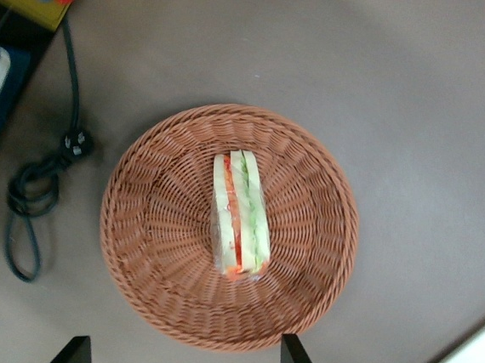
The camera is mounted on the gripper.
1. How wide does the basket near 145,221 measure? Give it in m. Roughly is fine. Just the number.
0.29
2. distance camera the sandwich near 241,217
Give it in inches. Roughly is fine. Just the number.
13
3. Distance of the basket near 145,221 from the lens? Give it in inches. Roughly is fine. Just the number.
16
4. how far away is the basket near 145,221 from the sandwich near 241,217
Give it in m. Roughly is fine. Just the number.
0.15
